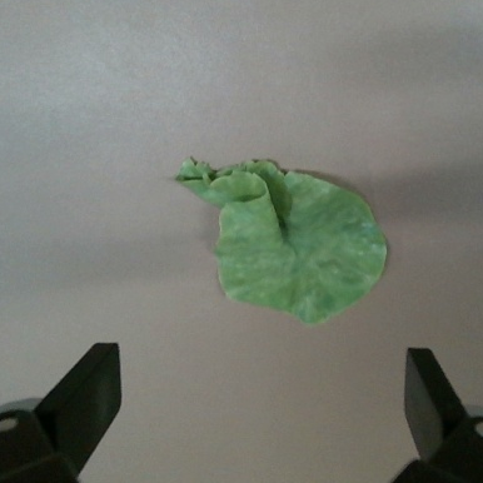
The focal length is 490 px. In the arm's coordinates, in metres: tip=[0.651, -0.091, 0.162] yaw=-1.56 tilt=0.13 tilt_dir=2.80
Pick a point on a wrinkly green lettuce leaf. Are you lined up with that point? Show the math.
Wrinkly green lettuce leaf: at (299, 250)
Going straight down, the gripper lands at: (289, 231)
Offset right in the picture ≈ 0.007 m
Offset up in the picture ≈ -0.015 m
Picture right, in the arm's axes = (cos(yaw), sin(yaw)) = (cos(-1.56), sin(-1.56)) = (0.011, -1.000)
Picture up, in the arm's axes = (-sin(yaw), cos(yaw)) = (1.000, 0.011)
Move = offset right · picture right + offset up · picture up = 0.007 · (0.011, -1.000) + (-0.015) · (1.000, 0.011) = (-0.015, -0.007) m
New position = tip + move = (0.651, -0.091) + (-0.015, -0.007) = (0.636, -0.098) m
Distance to move = √((-0.015)² + (-0.007)²) = 0.017 m
Lined up (within 0.02 m)? 0.017 < 0.02, so yes
